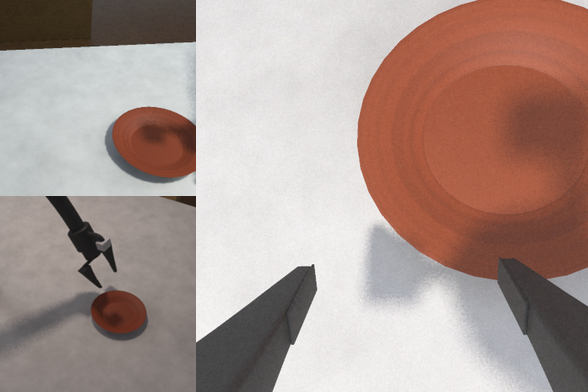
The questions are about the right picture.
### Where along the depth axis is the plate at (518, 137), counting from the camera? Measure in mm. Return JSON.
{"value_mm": 200}

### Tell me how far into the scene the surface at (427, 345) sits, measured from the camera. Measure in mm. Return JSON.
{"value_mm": 185}

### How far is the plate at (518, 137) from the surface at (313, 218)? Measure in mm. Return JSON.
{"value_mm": 133}

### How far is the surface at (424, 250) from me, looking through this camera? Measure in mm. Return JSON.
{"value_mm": 178}

